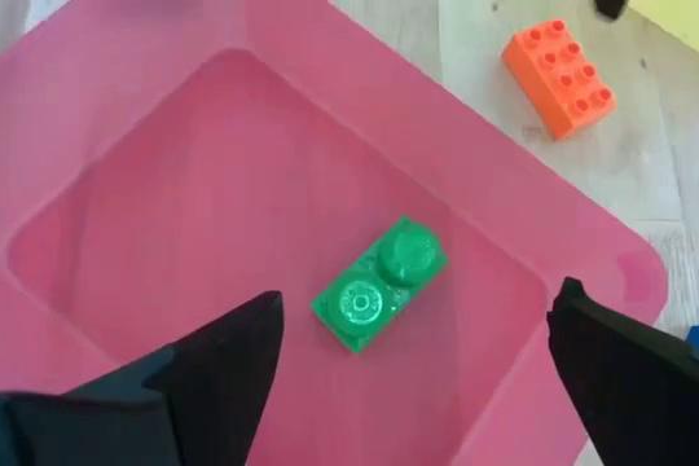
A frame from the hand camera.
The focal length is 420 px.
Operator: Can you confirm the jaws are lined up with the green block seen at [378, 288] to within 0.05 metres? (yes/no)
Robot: Yes.
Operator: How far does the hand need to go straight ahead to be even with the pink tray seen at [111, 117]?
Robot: Approximately 0.118 metres.
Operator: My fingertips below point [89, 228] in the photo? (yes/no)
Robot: Yes.
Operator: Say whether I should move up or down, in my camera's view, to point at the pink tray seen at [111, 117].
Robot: Up.
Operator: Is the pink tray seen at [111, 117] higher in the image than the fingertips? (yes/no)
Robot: Yes.
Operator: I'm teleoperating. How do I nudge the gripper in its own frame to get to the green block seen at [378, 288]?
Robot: Left 0.007 metres, down 0.027 metres, forward 0.062 metres.
